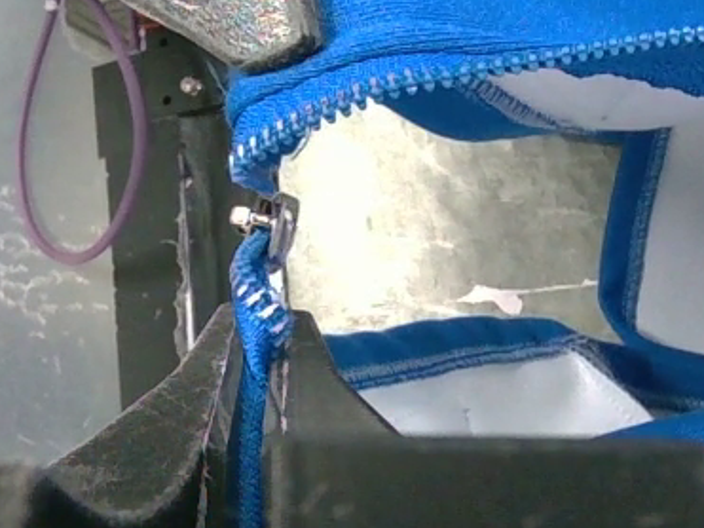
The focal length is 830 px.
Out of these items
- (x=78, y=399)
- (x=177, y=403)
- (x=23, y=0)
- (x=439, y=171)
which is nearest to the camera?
(x=177, y=403)

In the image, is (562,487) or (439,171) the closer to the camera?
(562,487)

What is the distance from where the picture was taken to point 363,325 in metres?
0.481

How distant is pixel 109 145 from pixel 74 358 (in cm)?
14.3

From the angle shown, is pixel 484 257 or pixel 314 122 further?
pixel 484 257

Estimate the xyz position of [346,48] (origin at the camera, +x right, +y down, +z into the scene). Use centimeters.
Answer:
(-0.1, -3.0, 11.5)

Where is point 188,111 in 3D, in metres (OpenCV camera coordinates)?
(-0.106, -0.098, 0.521)

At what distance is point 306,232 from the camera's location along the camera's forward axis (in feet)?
1.629

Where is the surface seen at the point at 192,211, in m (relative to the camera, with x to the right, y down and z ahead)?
(-0.102, -0.033, 0.518)

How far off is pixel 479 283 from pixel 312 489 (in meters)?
0.436

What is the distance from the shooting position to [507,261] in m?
0.459

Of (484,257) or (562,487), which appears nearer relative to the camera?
(562,487)

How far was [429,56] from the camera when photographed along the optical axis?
0.374 feet

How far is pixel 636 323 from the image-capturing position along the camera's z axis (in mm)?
431

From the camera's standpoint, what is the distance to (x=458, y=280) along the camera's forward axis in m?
0.466

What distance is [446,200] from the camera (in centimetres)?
47.2

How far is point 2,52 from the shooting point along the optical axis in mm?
579

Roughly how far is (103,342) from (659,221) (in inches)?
13.48

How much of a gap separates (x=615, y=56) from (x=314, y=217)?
37.6 cm

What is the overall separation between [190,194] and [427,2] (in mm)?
416

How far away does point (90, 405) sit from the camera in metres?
0.530

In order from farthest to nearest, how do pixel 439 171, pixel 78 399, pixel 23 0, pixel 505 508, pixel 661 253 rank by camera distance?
pixel 23 0 → pixel 78 399 → pixel 439 171 → pixel 661 253 → pixel 505 508

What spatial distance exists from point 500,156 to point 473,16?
1.154 ft
